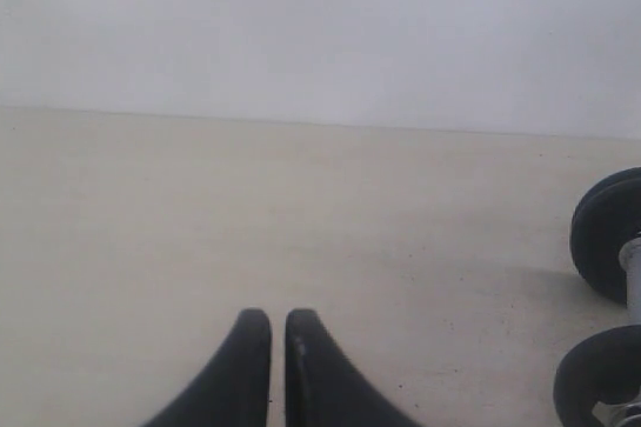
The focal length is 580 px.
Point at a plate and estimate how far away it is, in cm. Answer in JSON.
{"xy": [621, 234], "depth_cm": 37.8}
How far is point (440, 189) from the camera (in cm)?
53.2
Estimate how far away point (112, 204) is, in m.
0.51
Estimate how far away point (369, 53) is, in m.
0.62
